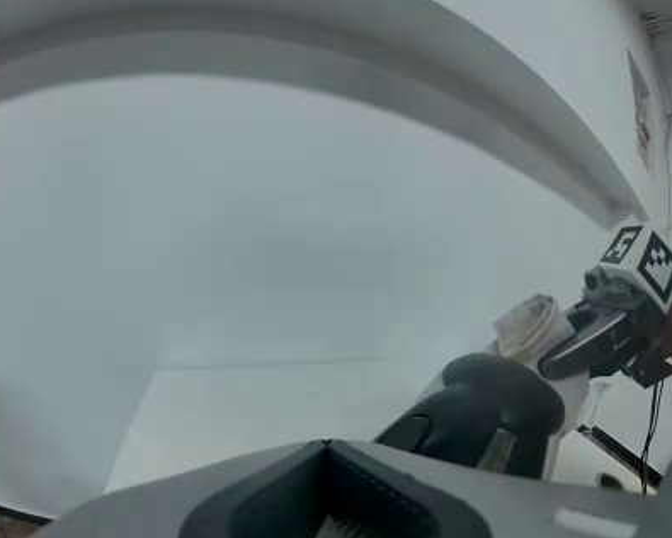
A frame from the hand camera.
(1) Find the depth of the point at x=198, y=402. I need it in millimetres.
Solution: About 361 mm.
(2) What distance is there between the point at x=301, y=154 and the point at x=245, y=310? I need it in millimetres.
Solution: About 303 mm.
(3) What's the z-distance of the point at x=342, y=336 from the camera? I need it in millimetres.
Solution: About 539 mm.
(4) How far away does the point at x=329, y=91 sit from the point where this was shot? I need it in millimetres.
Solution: About 437 mm.
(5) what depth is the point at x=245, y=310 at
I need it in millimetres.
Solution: About 469 mm.
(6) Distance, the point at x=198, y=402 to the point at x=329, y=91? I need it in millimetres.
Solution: About 591 mm.
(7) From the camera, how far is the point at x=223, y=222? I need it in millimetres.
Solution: About 430 mm.
